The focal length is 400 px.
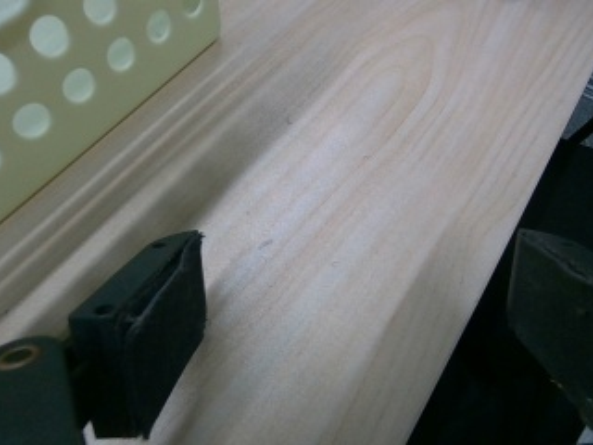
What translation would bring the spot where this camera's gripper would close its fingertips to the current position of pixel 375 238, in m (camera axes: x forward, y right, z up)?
(0.007, 0.006, 0.003)

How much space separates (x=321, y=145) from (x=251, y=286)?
2.07 inches

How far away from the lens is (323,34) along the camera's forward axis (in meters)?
0.157

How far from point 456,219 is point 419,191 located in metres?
0.014

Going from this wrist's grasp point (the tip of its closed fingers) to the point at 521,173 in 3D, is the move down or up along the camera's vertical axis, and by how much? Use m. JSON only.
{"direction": "up", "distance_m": 0.024}

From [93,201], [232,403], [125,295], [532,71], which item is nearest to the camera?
[125,295]

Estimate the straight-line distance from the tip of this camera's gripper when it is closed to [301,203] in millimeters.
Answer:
24

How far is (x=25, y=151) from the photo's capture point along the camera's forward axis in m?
0.109

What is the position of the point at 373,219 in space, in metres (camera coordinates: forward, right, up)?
(0.122, 0.024, 0.001)

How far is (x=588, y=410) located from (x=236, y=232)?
0.300 feet

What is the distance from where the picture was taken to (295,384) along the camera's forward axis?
101 millimetres

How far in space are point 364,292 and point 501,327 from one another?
0.171 meters

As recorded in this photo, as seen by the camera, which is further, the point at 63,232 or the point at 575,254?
the point at 63,232

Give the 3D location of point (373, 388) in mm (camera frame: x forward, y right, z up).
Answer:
(101, 20, -42)

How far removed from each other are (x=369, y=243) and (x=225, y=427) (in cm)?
6.1

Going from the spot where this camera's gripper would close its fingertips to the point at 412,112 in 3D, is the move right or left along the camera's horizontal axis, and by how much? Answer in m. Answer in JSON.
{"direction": "right", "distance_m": 0.023}

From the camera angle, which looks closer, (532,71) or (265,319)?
(265,319)

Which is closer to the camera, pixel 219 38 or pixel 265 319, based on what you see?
pixel 265 319

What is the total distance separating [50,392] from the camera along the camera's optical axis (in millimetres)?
53

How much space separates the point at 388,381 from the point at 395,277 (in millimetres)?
28

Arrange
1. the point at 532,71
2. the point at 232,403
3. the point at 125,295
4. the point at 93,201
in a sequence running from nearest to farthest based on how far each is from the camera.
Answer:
the point at 125,295, the point at 232,403, the point at 93,201, the point at 532,71

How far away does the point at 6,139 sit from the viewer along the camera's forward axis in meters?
0.103

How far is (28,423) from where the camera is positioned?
49 mm

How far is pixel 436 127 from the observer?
13.9 cm

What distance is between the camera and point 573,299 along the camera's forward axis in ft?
0.230

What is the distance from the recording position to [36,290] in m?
0.110

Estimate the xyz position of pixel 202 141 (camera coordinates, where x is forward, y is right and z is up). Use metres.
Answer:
(0.133, -0.030, 0.026)
